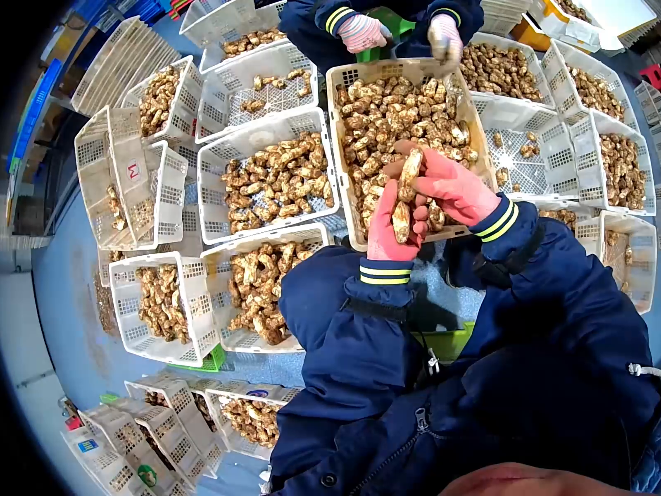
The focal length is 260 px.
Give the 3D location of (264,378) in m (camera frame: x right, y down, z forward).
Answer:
(-0.288, 0.523, 0.914)

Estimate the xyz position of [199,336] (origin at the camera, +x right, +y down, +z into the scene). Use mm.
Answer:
(-403, 259, 661)

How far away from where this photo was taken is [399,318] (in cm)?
32.8

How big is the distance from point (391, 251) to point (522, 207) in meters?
0.195

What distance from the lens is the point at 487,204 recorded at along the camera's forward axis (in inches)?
10.79

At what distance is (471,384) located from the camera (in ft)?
0.673

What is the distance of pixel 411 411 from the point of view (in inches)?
8.11

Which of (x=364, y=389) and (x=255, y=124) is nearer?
(x=364, y=389)

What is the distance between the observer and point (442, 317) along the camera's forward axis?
102.9 cm

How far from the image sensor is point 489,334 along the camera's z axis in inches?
15.91

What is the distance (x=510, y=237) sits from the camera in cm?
26.7

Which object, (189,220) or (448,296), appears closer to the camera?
(448,296)

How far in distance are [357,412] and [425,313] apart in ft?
2.848

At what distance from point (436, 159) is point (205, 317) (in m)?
0.772

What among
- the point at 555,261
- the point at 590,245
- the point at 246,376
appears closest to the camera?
the point at 555,261

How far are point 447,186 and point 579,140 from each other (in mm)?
747

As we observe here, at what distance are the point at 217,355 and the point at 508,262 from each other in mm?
1009

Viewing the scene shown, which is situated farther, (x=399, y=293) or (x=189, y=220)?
(x=189, y=220)

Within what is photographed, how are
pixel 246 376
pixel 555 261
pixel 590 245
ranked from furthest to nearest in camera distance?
pixel 246 376
pixel 590 245
pixel 555 261

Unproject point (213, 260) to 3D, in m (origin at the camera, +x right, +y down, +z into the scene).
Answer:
(-0.405, 0.043, 0.811)

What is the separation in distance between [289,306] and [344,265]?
109 millimetres

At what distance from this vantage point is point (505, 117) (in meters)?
0.672

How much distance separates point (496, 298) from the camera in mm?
411
